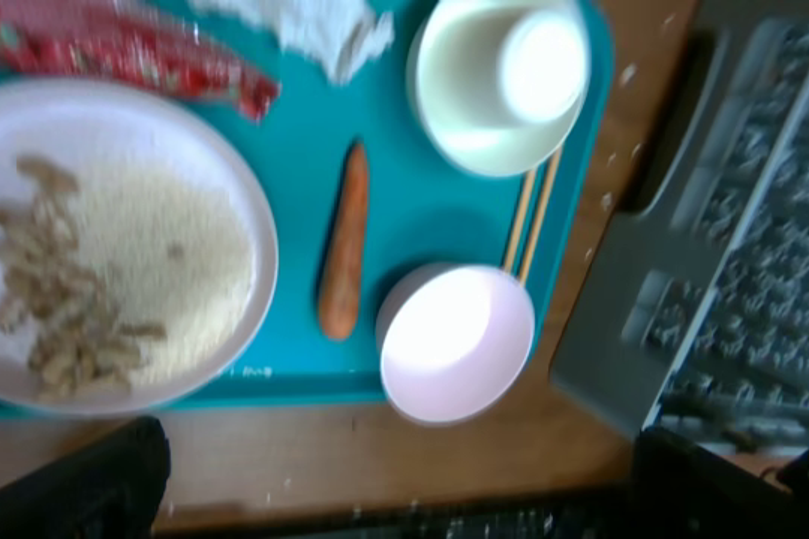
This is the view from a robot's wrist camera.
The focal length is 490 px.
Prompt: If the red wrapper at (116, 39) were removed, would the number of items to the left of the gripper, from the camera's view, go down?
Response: Yes.

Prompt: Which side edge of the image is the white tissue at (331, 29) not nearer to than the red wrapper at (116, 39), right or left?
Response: Left.

